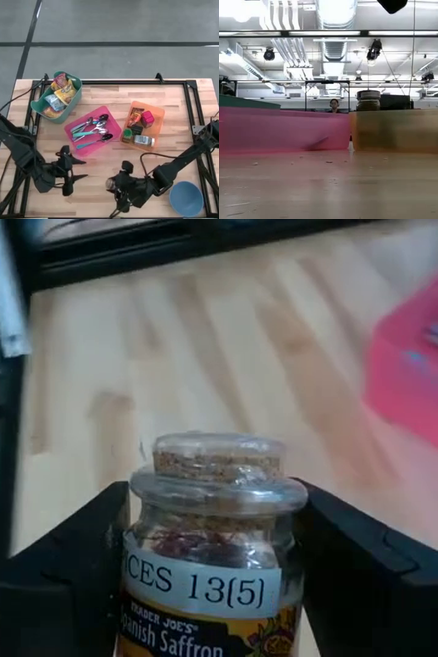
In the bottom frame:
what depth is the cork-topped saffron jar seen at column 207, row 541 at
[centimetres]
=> Approx. 7.2 cm
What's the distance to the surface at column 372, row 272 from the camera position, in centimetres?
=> Approx. 43.1 cm
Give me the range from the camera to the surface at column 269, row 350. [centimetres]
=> Approx. 37.1 cm
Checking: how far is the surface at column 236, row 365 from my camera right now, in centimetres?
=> Approx. 36.2 cm
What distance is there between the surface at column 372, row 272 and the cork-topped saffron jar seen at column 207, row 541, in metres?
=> Approx. 0.438 m
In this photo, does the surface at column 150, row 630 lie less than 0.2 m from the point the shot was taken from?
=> Yep
